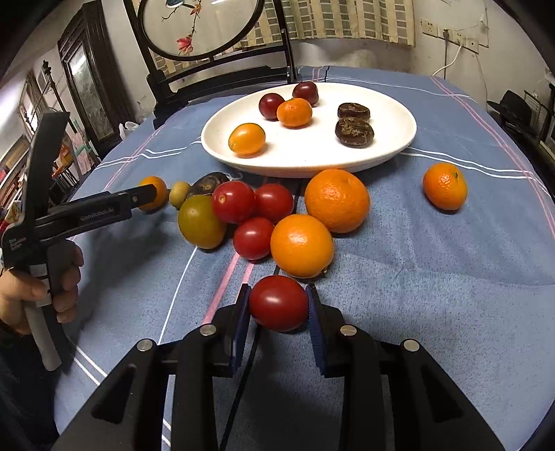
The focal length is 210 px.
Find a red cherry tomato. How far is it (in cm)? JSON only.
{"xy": [278, 303], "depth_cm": 10.1}
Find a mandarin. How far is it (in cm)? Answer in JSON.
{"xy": [294, 112], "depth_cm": 22.3}
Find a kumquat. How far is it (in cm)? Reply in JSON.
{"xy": [246, 138], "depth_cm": 19.5}
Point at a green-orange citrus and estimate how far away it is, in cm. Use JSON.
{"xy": [201, 222], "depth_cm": 13.7}
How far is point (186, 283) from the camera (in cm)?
14.7
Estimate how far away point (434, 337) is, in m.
0.091
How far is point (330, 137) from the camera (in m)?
0.220
